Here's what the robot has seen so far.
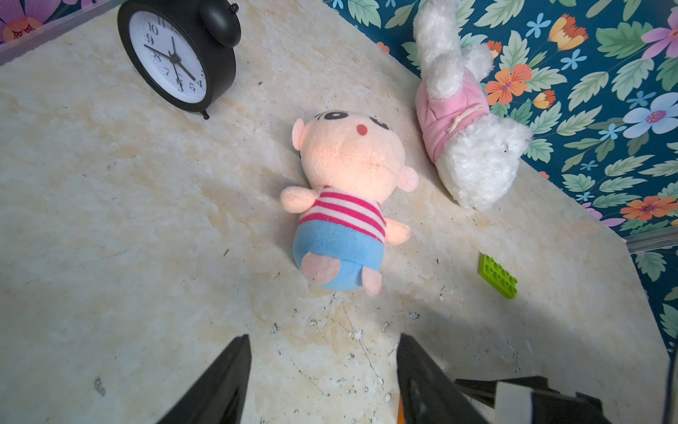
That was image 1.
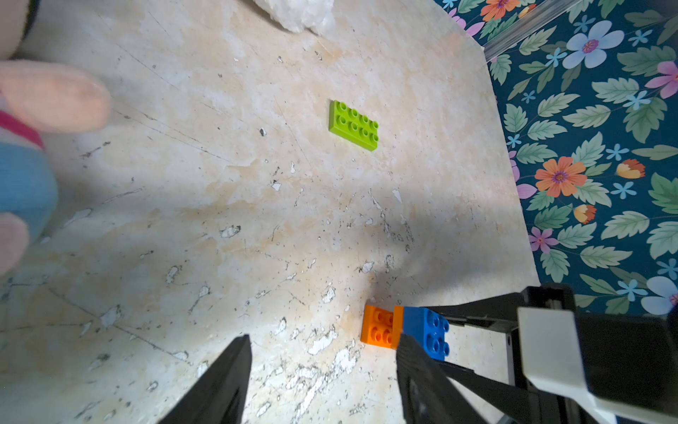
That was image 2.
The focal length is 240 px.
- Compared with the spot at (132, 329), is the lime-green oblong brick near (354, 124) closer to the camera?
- Nope
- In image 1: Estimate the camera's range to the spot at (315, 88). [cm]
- 34.7 centimeters from the camera.
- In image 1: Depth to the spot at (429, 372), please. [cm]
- About 7.1 centimeters.
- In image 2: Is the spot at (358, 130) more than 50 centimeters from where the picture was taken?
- Nope
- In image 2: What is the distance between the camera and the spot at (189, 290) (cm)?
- The spot at (189, 290) sits about 15.4 centimeters away.
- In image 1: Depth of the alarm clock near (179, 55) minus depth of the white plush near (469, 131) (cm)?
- Approximately -10.7 centimeters.
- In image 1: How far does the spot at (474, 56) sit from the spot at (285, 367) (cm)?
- Best guess: 50.8 centimeters.
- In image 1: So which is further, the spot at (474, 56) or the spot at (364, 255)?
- The spot at (474, 56), by depth.
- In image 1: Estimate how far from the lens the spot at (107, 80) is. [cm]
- Somewhere near 23.0 centimeters.
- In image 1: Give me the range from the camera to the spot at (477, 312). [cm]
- It's about 31.5 centimeters away.
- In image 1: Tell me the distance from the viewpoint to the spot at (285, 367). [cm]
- The depth is 20.2 centimeters.
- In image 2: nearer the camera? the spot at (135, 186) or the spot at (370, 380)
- Going with the spot at (135, 186).
